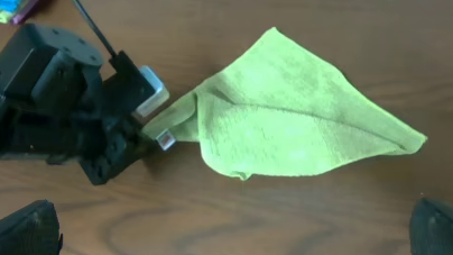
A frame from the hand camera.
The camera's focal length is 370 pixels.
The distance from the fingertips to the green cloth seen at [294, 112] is 40.4 centimetres.
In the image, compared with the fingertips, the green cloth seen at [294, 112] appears higher.
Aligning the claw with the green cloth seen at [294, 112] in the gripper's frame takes 8.5 centimetres to the right and 15.5 centimetres down.
